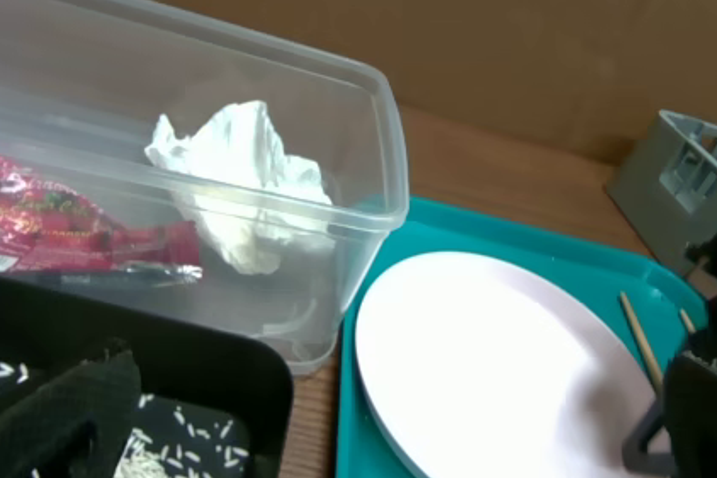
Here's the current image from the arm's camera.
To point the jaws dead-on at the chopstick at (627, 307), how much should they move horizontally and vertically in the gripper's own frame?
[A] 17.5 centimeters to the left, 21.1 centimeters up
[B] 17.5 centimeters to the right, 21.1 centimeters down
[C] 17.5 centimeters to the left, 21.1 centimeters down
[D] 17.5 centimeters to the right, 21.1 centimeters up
[B] 17.5 centimeters to the right, 21.1 centimeters down
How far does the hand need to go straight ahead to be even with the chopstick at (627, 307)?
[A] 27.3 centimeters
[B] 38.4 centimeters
[A] 27.3 centimeters
